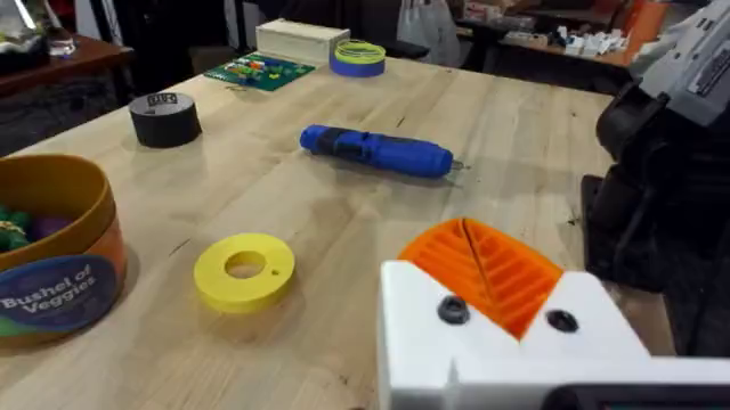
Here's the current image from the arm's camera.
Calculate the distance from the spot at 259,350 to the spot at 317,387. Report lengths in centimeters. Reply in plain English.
The vector from the spot at 259,350 to the spot at 317,387 has a length of 5.6 cm.
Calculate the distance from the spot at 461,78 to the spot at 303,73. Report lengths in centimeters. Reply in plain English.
The vector from the spot at 461,78 to the spot at 303,73 has a length of 33.2 cm.
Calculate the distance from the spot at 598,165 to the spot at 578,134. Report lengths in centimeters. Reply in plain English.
The vector from the spot at 598,165 to the spot at 578,134 has a length of 10.3 cm.
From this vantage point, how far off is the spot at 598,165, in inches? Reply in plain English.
The spot at 598,165 is at a depth of 23.7 in.
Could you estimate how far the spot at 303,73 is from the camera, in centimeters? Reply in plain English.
In camera coordinates, the spot at 303,73 has a depth of 84.4 cm.
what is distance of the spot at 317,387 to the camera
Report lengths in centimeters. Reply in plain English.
The spot at 317,387 sits 30.0 cm from the camera.
